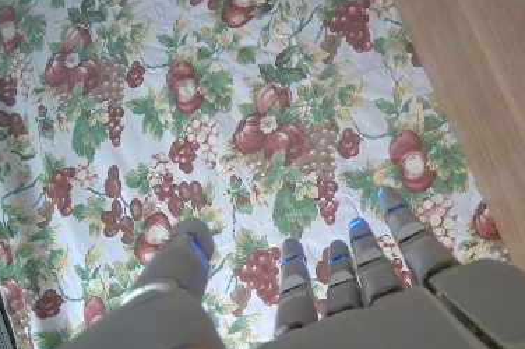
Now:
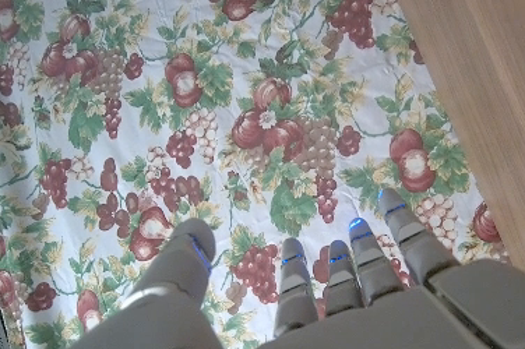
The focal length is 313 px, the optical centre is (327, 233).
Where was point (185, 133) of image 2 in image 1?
[187, 139]
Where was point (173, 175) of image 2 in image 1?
[176, 180]
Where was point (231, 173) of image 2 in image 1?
[233, 178]
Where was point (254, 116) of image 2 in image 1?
[255, 121]
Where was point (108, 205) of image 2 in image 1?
[112, 212]
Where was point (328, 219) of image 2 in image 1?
[330, 221]
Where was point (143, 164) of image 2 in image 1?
[146, 170]
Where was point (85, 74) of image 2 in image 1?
[88, 83]
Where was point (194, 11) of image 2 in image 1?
[194, 19]
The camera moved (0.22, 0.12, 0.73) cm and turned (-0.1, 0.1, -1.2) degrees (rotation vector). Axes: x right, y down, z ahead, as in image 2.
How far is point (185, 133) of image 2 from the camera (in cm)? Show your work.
Same point in image 1: (187, 139)
Lens distortion: small, but non-square pixels can throw off triangulation
Depth by eye ≈ 55.2 cm
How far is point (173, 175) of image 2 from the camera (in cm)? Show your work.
Same point in image 1: (176, 180)
Lens distortion: small
With the camera's turn undone = (176, 180) rotated by (0.1, -0.1, 1.2) degrees = (176, 176)
Disparity in x = 176 − 173 = 3 px, too small to triangulate
Depth by eye ≈ 54.8 cm
